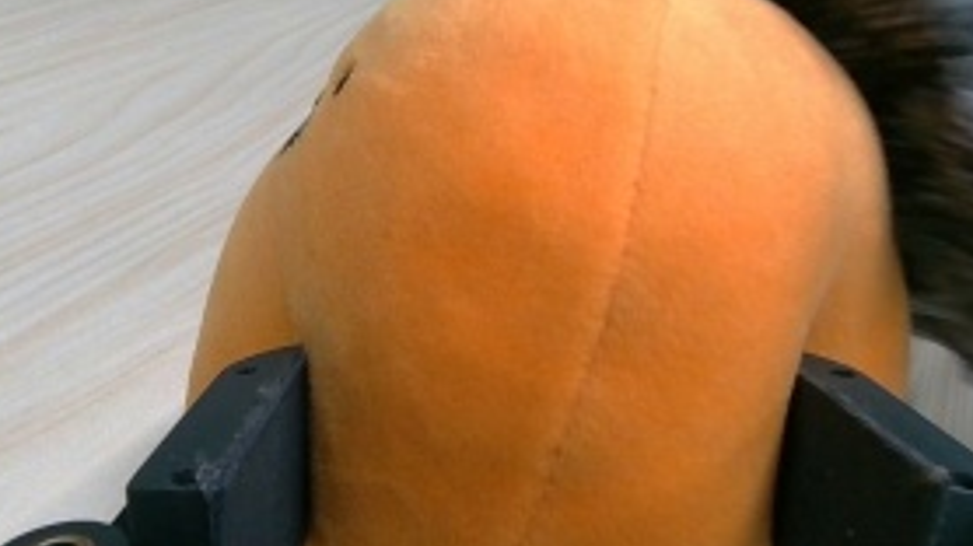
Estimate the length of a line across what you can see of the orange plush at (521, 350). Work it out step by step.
Real span ~ 10.3 cm
Endpoints: (201, 350), (904, 350)
Apparent span = 904 - 201 = 703 px
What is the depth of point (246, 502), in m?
0.070
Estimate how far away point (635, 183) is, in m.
0.073
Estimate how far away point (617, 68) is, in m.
0.075
